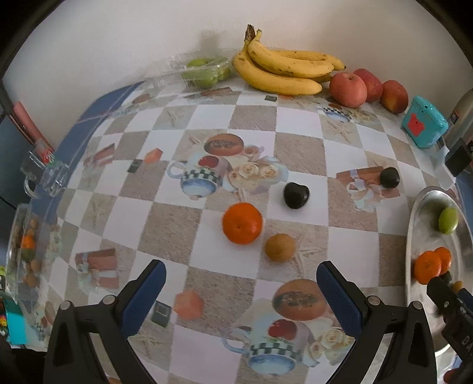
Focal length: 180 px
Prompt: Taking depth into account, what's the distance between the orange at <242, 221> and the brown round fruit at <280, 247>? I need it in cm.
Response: around 3.9 cm

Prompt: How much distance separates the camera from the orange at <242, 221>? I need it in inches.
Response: around 6.0 in

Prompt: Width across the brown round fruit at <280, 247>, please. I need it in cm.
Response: around 2.7 cm

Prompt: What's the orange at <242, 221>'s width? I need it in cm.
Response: around 3.5 cm

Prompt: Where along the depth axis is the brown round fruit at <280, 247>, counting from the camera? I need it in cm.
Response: around 14.8 cm

